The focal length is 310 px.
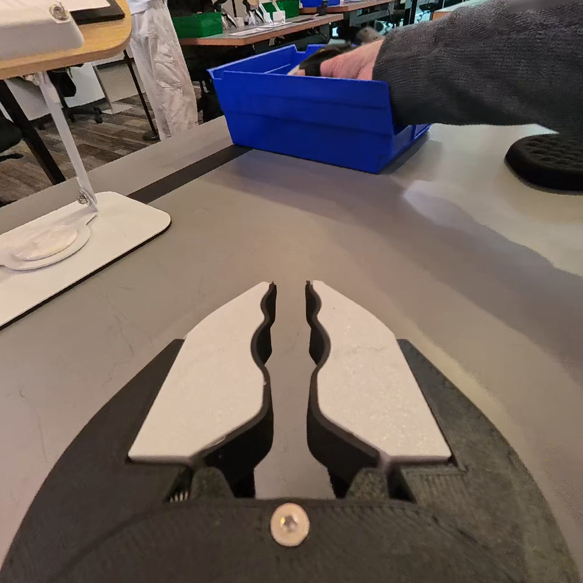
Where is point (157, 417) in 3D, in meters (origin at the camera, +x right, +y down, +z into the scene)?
(-0.030, 0.029, 0.067)

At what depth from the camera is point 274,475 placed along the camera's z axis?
0.160 m

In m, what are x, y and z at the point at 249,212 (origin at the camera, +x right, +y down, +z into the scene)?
(-0.049, -0.089, 0.368)

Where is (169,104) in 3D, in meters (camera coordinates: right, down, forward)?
(-0.810, -1.218, 2.122)

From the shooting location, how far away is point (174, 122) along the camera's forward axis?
7.165ft

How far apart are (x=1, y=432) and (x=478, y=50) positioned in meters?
0.446

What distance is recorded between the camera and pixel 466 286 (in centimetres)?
25.3

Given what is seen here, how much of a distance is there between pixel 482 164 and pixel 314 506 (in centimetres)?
48.1

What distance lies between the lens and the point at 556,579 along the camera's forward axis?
4.4cm

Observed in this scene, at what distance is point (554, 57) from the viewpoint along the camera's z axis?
0.231 m

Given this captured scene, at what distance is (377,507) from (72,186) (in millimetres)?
563

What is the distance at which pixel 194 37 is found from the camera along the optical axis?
213.2 cm

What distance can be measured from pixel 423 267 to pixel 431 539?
9.97 inches

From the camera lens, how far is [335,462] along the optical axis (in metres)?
0.068

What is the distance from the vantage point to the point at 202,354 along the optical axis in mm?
85

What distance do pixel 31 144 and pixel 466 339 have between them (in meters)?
2.050

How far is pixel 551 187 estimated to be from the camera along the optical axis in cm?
35.5

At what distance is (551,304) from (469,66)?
20.9 centimetres
